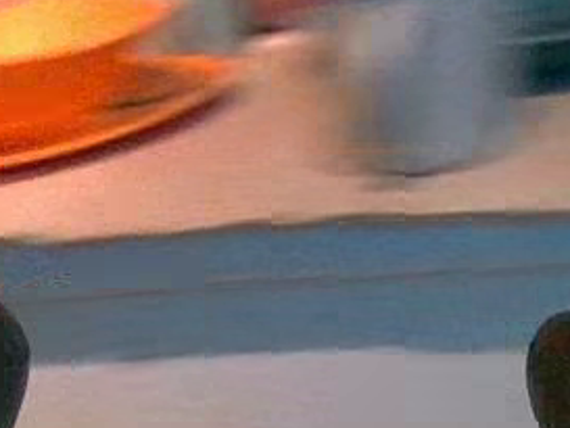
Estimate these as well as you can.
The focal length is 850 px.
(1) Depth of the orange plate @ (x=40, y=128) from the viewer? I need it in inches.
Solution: 17.0 in
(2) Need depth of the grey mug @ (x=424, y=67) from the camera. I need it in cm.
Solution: 33.2 cm
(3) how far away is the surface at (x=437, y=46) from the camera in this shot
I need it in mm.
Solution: 331 mm
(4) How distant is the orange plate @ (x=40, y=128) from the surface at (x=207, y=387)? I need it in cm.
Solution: 15.7 cm
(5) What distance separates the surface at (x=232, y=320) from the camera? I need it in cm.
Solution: 38.4 cm
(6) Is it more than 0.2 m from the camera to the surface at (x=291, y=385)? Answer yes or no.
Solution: Yes
